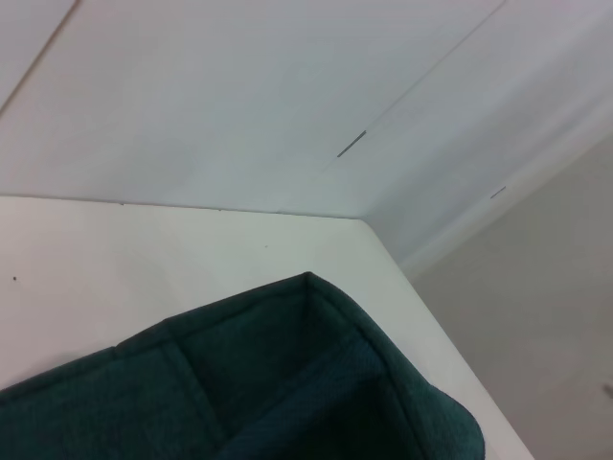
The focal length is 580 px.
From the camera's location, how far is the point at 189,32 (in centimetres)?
36.5

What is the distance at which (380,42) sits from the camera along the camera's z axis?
0.489 meters

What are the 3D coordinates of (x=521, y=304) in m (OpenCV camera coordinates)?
(0.533, 0.173, 1.417)

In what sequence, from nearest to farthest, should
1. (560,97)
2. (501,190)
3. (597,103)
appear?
(560,97), (597,103), (501,190)

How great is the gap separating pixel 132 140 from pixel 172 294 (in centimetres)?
12.4

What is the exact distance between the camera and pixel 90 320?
38.7 cm

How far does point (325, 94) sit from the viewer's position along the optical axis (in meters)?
0.513

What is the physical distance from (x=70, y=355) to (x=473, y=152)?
2.297 feet

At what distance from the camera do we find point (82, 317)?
1.261 ft

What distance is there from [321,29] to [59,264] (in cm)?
25.0

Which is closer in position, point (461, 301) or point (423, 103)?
point (423, 103)

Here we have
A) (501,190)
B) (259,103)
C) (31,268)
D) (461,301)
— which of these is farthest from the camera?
(461,301)

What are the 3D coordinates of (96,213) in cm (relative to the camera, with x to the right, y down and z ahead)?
(-16.1, -1.5, 46.2)

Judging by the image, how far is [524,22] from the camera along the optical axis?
1.965ft

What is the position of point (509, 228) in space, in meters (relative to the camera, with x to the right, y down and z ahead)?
(0.507, -0.010, 1.427)

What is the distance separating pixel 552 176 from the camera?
53.87 inches

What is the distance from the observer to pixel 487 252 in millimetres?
1452

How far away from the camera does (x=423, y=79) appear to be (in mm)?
589

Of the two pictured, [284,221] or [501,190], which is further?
[501,190]

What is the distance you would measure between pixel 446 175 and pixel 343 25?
52.8cm

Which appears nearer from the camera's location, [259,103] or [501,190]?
[259,103]

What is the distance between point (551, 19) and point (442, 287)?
0.964 metres

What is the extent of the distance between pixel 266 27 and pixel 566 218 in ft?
3.842
